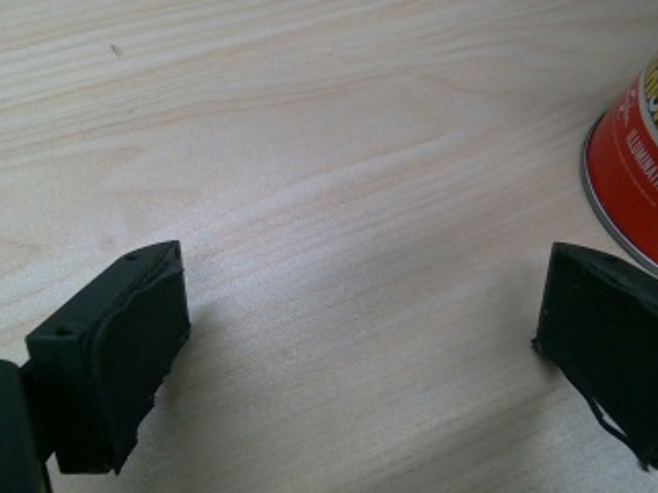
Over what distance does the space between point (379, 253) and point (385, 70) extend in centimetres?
6.5

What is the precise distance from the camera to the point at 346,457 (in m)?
0.09

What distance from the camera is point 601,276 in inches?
2.89

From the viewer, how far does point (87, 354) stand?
0.194 feet

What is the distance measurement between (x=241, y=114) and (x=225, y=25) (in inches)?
1.65

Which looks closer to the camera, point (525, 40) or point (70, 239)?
point (70, 239)

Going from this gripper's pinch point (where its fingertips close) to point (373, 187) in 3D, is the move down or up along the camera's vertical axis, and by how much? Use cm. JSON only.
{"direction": "up", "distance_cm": 2.3}

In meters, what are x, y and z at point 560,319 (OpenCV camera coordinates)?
(0.043, 0.014, 0.083)

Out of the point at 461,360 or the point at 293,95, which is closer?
the point at 461,360

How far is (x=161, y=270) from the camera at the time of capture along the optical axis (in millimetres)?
80

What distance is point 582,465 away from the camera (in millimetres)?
91

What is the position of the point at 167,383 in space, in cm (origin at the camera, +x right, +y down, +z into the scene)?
(-3.5, 3.0, 9.7)

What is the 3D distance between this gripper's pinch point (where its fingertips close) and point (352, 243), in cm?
0.9

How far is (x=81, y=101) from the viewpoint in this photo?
135 mm

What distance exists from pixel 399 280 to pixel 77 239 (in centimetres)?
8.2

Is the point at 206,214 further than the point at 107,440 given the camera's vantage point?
Yes

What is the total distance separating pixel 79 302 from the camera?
6.6 cm

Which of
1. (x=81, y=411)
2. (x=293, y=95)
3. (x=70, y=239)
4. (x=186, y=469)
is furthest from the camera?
(x=293, y=95)

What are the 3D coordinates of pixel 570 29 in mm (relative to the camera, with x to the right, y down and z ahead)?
(83, -74, 152)

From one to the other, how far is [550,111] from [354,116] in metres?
0.06

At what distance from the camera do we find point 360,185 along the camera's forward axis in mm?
121

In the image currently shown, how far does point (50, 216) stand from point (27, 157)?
2.3 centimetres

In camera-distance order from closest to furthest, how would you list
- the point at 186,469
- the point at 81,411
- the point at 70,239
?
the point at 81,411, the point at 186,469, the point at 70,239

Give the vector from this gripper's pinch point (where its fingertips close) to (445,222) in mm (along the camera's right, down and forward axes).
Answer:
(21, -14, 3)

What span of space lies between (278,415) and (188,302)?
0.03m

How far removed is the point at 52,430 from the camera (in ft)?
0.20

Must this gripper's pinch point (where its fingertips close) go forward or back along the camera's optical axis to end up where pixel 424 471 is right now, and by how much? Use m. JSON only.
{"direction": "back", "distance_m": 0.024}
